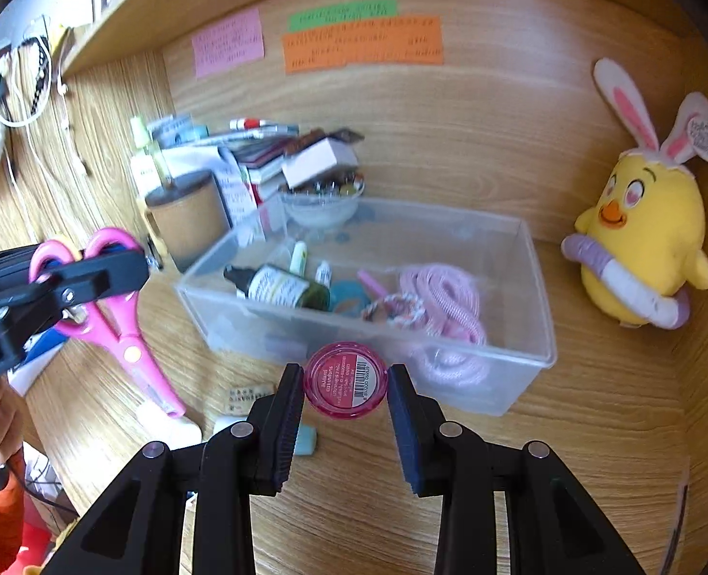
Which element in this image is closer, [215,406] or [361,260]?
[215,406]

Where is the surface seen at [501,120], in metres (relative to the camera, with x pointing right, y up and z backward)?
(0.173, 0.196, -0.277)

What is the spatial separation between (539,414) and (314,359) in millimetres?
174

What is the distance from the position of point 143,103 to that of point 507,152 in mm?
576

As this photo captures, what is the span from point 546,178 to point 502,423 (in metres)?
0.291

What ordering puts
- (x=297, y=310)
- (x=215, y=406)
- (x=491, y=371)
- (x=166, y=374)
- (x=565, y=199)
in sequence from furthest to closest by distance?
(x=565, y=199) → (x=166, y=374) → (x=215, y=406) → (x=297, y=310) → (x=491, y=371)

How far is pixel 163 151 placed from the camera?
0.307 metres

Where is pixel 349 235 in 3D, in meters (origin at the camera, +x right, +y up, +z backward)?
(-0.005, 0.056, -0.317)

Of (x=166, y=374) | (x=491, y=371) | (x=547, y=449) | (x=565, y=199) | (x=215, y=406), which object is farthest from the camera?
(x=565, y=199)

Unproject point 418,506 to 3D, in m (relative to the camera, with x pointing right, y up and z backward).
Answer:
(0.040, -0.131, -0.141)

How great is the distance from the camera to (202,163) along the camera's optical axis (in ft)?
1.019

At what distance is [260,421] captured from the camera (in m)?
0.083

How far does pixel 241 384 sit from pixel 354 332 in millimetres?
120

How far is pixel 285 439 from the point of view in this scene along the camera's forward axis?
79 mm

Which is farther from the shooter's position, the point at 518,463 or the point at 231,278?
the point at 231,278

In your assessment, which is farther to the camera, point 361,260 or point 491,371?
point 361,260

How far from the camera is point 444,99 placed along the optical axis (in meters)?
0.290

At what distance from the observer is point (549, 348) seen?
5.29 inches

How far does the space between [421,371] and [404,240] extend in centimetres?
15.8

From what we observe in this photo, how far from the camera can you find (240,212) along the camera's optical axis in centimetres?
37.3

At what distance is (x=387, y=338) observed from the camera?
6.24 inches

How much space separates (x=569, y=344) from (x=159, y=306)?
1.456 ft

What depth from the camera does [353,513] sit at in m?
0.141
